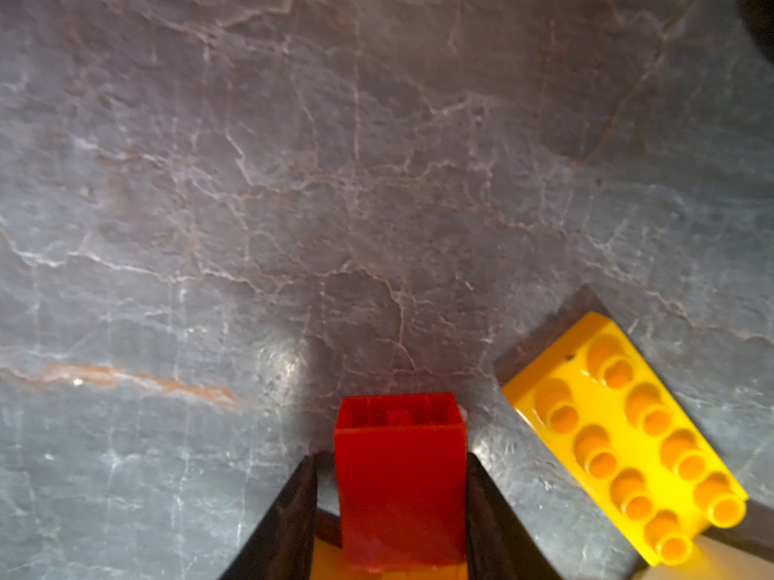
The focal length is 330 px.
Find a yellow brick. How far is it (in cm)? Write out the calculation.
Pixel: (588, 394)
Opposite edges: (549, 347), (705, 529)
Size in pixels = √((705 − 549)² + (529 − 347)²) = 240 px
Physical size ≈ 6.6 cm
Distance from the camera = focal length × physical size ÷ size in pixels = 330 × 6.6 ÷ 240 = 9.1 cm
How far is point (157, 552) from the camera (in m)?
0.102
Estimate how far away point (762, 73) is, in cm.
7.8
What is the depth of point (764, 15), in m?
0.076
